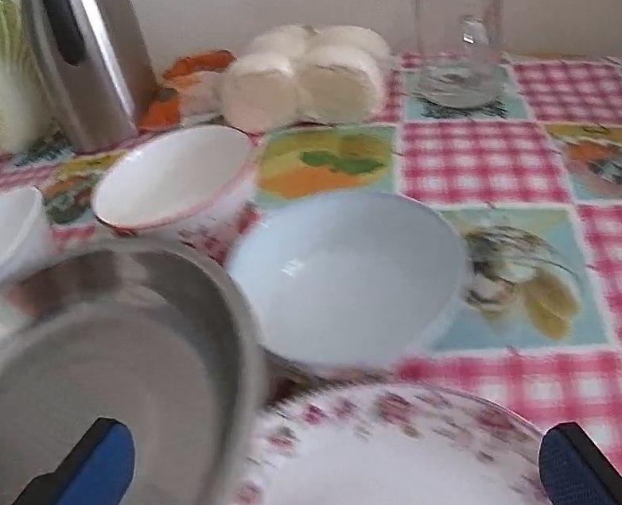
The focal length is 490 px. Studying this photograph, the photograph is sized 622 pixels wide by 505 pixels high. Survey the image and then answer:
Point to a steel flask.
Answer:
[82, 62]

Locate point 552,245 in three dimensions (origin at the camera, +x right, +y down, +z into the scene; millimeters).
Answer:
(152, -6, 284)

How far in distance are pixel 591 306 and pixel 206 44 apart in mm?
559

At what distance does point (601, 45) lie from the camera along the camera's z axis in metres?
0.511

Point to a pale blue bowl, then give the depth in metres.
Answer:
[348, 268], 0.263 metres

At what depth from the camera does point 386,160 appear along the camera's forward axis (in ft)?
1.228

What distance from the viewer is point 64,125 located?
0.496 metres

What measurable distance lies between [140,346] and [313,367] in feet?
0.348

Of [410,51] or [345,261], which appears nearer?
[345,261]

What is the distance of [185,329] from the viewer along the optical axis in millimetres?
238

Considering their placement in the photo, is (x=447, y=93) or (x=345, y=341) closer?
(x=345, y=341)

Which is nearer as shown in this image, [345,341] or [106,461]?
[106,461]

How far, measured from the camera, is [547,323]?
24.4cm

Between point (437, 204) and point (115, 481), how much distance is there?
0.282 m

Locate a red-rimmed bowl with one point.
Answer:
(173, 189)

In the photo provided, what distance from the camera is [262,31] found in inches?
23.00

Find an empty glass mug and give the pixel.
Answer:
(460, 42)

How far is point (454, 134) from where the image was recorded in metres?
0.391

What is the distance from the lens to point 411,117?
0.429 meters

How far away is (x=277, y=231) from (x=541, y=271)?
0.516 feet

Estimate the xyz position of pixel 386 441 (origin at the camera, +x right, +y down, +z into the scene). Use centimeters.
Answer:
(3.3, 8.4, 20.4)
